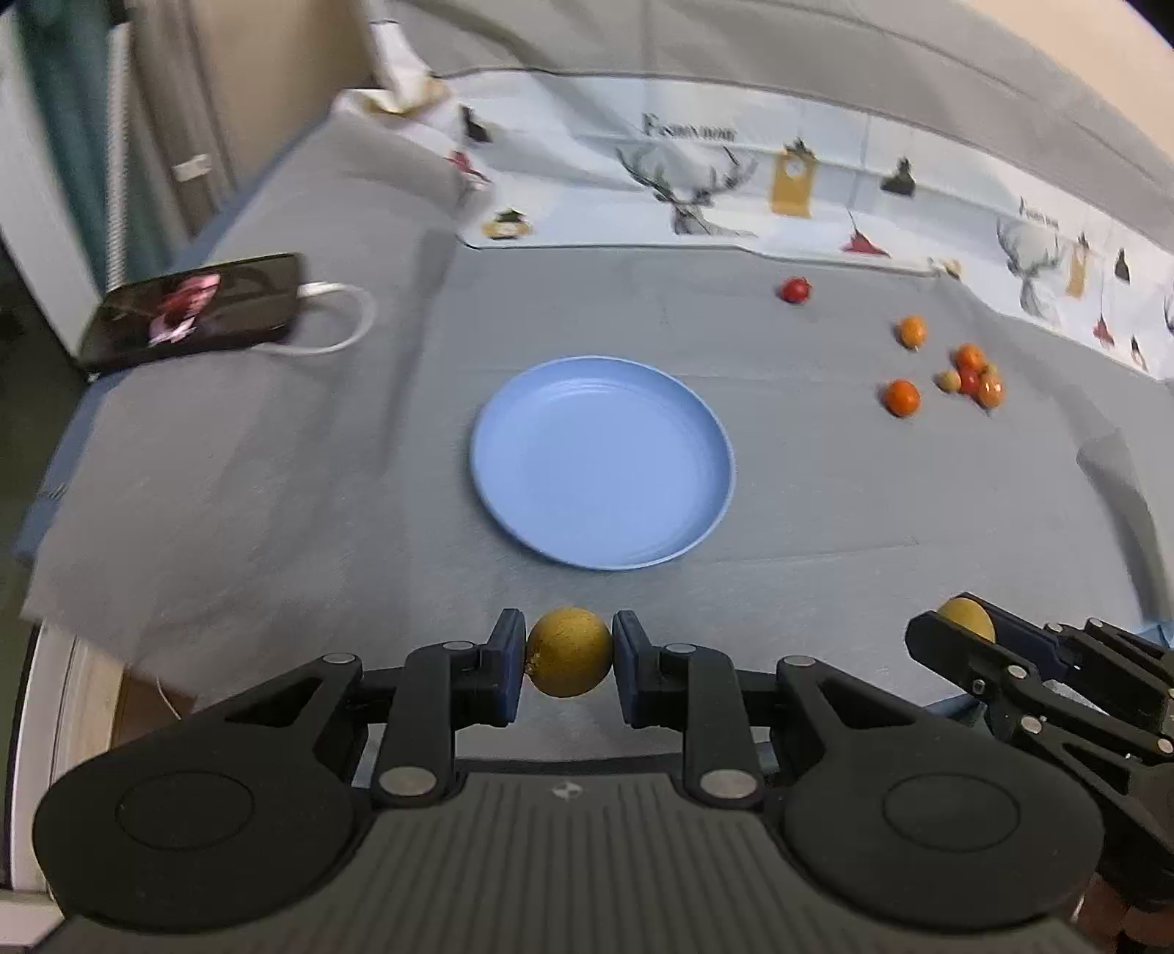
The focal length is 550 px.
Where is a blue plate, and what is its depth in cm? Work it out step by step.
Pixel: (601, 461)
Endpoints: (472, 436), (732, 490)
Size in the image = sqrt((732 - 472)^2 + (490 - 436)^2) = 266 px
Real size ≈ 19.9 cm
Depth = focal length * real size / size in the image = 550 * 19.9 / 266 = 41.1 cm
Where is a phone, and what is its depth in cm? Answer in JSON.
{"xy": [221, 306], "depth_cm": 27.0}
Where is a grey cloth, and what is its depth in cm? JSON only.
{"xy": [258, 514], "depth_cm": 25.0}
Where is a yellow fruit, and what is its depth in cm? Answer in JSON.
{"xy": [569, 647], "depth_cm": 13.0}
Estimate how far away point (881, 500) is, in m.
0.426
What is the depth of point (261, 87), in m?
0.638
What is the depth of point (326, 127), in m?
0.345
